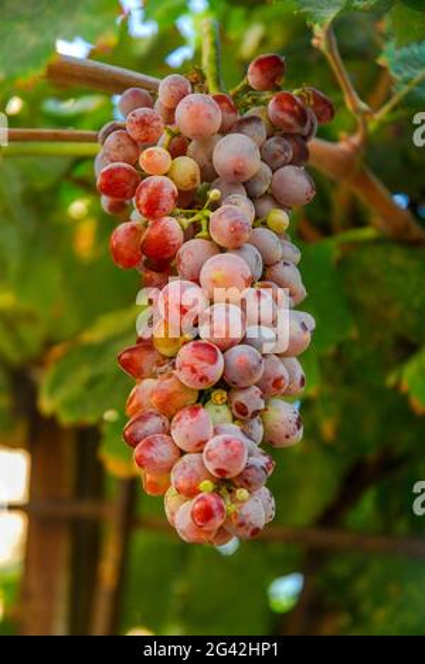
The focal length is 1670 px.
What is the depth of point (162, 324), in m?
0.599
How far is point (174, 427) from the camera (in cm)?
58.5
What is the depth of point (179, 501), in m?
0.585
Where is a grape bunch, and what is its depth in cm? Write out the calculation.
Location: (214, 288)
Endpoints: (206, 88), (214, 544)
Span in pixels = sqrt((214 - 206)^2 + (544 - 88)^2) = 456 px
Actual span ≈ 16.7 cm
Distance from the camera = focal length * actual span / span in pixels = 1670 * 16.7 / 456 = 61.2 cm
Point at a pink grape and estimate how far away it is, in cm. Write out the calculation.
Location: (225, 277)
Endpoints: (200, 283), (250, 271)
Span in pixels = sqrt((250 - 200)^2 + (283 - 271)^2) = 51 px
Actual span ≈ 1.8 cm
Distance from the camera = focal length * actual span / span in pixels = 1670 * 1.8 / 51 = 58.9 cm
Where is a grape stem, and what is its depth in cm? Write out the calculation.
Location: (211, 56)
Endpoints: (208, 17), (214, 94)
Span in pixels = sqrt((214 - 208)^2 + (94 - 17)^2) = 77 px
Actual span ≈ 3.2 cm
Distance from the camera = focal length * actual span / span in pixels = 1670 * 3.2 / 77 = 69.4 cm
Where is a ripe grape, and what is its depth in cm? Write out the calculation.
Location: (199, 365)
Endpoints: (193, 388), (206, 342)
Span in pixels = sqrt((206 - 193)^2 + (388 - 342)^2) = 48 px
Actual span ≈ 1.6 cm
Distance from the camera = focal length * actual span / span in pixels = 1670 * 1.6 / 48 = 55.7 cm
